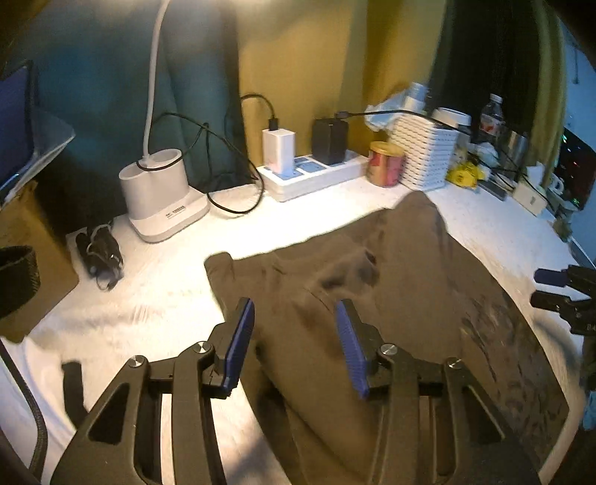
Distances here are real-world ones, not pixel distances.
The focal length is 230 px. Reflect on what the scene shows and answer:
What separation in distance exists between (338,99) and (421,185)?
0.626 ft

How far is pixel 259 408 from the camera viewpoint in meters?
0.117

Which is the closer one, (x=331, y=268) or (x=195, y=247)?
(x=331, y=268)

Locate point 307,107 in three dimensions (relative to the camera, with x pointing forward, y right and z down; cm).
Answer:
(28.6, 1.6, -19.8)

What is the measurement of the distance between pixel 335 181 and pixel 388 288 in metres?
0.207

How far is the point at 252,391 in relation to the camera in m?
0.125

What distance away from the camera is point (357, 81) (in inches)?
12.13

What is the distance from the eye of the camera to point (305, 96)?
27.0 centimetres

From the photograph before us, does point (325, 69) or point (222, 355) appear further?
point (325, 69)

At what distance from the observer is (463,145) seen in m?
0.325

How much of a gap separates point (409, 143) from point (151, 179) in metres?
0.370

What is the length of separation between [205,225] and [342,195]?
0.188 meters

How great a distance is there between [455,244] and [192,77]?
0.367 m

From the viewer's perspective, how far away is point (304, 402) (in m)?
0.106

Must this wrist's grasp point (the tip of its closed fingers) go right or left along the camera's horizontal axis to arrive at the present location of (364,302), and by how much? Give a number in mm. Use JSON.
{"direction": "right", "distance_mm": 52}

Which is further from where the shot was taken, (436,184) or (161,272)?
(436,184)

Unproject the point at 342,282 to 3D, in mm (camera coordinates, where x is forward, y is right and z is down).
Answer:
(171, 35, 28)

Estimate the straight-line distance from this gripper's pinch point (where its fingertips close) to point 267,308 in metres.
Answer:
0.035

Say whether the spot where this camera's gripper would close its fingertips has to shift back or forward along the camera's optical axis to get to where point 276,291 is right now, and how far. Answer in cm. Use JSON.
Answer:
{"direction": "forward", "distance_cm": 4.0}

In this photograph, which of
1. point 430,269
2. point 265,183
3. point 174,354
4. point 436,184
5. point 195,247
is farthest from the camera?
point 436,184

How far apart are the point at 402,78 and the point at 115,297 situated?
0.490 m

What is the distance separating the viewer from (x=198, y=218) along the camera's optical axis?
26.1cm

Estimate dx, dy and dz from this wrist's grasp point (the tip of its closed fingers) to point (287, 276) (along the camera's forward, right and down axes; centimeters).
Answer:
(5.6, -0.7, -1.0)

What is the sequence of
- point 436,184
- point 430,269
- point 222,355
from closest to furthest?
point 222,355, point 430,269, point 436,184

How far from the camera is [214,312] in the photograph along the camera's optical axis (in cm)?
17.2

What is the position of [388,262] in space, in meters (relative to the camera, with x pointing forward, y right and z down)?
(0.191, 0.082, 0.014)

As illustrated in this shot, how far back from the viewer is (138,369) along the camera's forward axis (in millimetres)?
60
